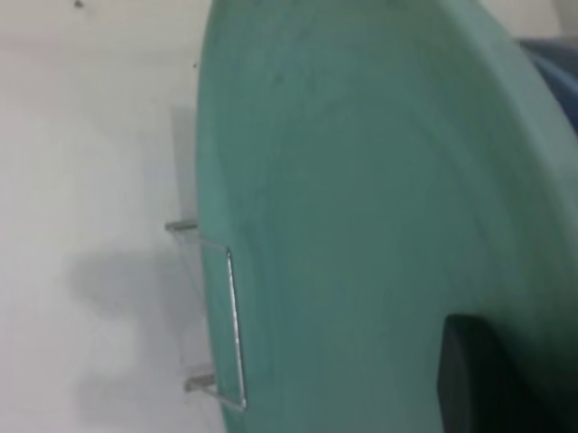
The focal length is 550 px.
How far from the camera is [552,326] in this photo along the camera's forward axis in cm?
9.8

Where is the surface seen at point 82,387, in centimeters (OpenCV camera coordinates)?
(-10.0, 8.3, 27.5)

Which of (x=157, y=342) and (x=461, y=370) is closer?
(x=461, y=370)

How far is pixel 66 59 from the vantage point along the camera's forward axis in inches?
11.15

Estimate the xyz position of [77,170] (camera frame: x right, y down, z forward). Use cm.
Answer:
(-10.5, -2.6, 28.1)

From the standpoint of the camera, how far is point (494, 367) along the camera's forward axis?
0.100 meters

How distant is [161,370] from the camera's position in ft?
0.948

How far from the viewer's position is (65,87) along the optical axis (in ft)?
0.926

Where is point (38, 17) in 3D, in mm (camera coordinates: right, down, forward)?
(-124, -103, 280)

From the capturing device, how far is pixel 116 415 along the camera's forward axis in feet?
0.916

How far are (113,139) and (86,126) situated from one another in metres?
0.014

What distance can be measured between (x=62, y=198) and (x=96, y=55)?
0.077m

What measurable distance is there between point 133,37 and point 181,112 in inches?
1.81

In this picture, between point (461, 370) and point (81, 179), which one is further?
point (81, 179)

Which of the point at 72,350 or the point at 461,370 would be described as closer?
the point at 461,370

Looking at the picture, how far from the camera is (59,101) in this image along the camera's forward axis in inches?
11.04

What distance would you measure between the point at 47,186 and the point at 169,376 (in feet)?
0.379

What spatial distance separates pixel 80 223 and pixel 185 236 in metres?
0.053

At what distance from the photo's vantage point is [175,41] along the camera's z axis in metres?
0.305

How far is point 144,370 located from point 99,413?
0.029m

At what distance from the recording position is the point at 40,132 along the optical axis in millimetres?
276
